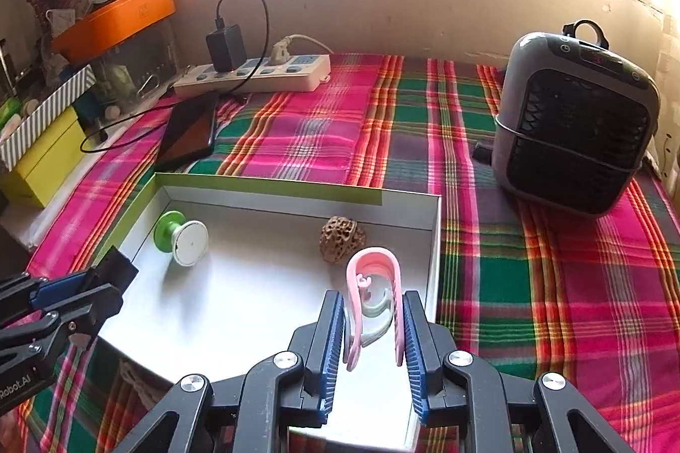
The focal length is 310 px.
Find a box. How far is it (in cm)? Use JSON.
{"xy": [213, 317], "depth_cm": 17.8}
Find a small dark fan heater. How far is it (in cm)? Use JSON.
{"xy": [578, 111], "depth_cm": 15.6}
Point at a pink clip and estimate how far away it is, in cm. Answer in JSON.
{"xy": [371, 261], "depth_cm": 12.7}
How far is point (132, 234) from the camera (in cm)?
20.5
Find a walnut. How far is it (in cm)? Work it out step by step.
Pixel: (341, 236)
Opposite edges: (320, 251), (358, 224)
Size in pixels = √((358 − 320)² + (251 − 224)²) = 47 px
Actual size ≈ 2.9 cm
Depth = focal length × actual size / size in pixels = 310 × 2.9 / 47 = 19.1 cm
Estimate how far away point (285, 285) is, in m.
0.193
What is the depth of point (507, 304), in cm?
17.8
